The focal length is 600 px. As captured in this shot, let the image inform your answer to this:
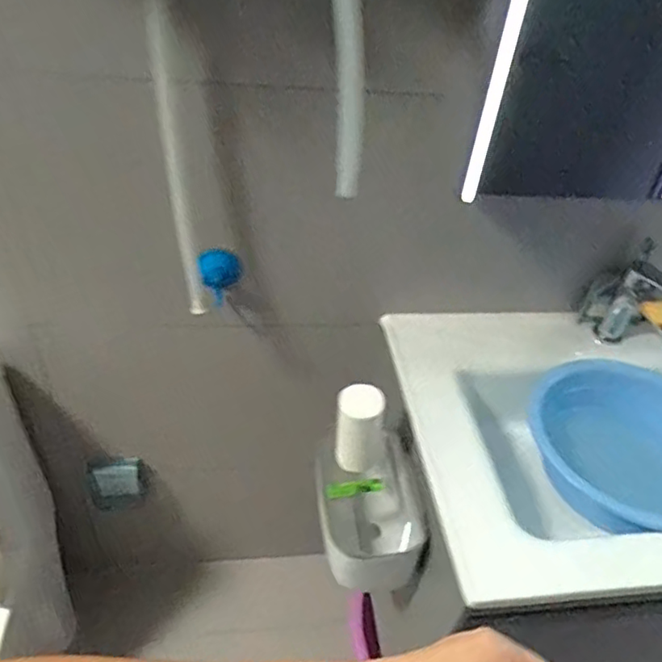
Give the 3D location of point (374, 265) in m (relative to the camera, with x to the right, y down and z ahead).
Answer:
(0.082, -0.125, 1.129)

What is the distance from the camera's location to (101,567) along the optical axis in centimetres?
141.6

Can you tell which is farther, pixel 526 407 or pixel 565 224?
pixel 565 224

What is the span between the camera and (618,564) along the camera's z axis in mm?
839

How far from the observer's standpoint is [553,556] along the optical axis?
2.715 feet

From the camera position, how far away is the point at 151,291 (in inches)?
39.62

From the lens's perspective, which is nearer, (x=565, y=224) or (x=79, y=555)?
(x=565, y=224)

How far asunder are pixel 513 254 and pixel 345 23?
0.779 m

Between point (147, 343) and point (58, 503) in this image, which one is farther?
point (58, 503)

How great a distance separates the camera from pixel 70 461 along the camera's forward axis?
4.139 ft

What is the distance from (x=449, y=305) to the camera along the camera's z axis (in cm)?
123.0

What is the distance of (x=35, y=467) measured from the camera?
1242 millimetres

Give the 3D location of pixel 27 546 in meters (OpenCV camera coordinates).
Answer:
(-0.677, 0.482, 1.330)

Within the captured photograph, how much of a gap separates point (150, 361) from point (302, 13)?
2.265ft

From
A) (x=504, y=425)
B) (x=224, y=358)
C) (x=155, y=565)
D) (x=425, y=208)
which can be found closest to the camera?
(x=504, y=425)

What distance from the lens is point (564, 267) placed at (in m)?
1.210

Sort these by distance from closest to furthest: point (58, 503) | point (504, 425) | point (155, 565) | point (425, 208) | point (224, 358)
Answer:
point (504, 425) < point (425, 208) < point (224, 358) < point (58, 503) < point (155, 565)

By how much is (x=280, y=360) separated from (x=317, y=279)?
21.3cm

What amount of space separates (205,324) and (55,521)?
640 mm

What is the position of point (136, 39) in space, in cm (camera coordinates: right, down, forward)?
(-18.2, -27.1, 55.5)

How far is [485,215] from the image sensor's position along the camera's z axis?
111.8cm

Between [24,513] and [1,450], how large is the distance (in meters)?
0.195

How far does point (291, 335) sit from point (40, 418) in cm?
51.6
